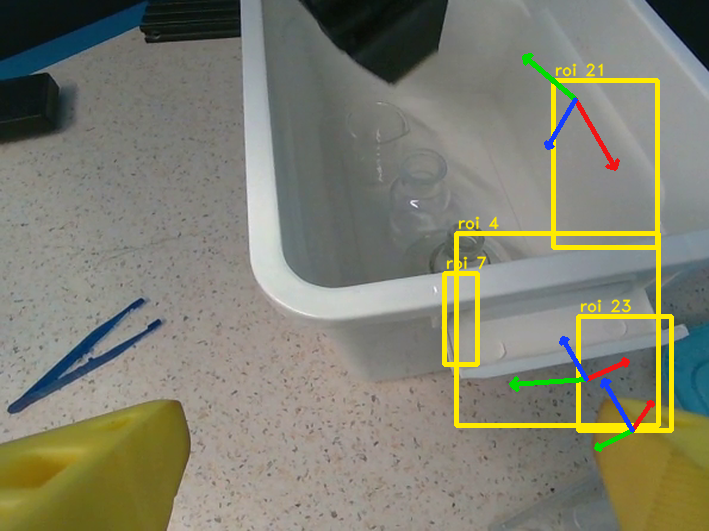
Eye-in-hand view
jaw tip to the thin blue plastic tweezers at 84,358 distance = 0.329 metres
